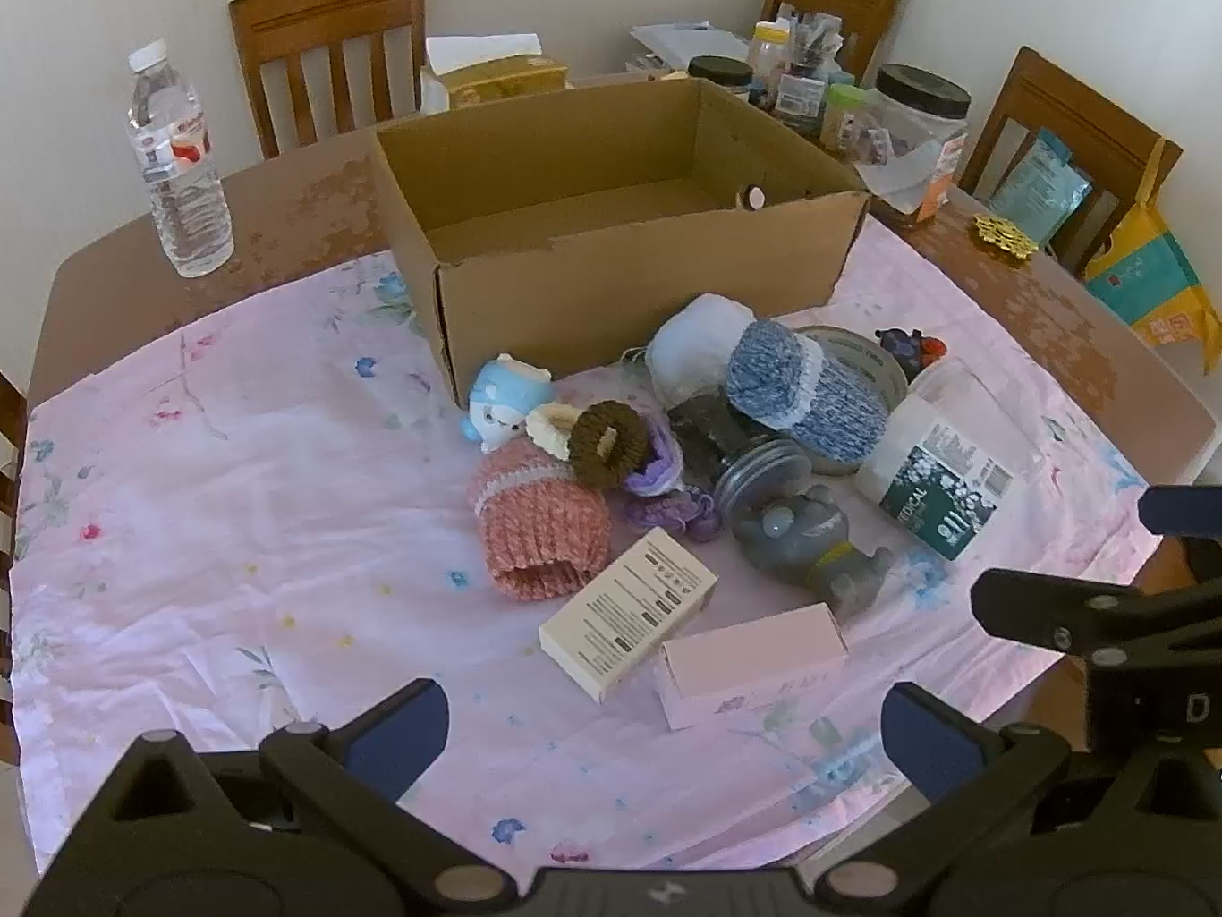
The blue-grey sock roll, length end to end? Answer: 3.3 inches
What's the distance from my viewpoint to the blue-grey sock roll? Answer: 11.8 inches
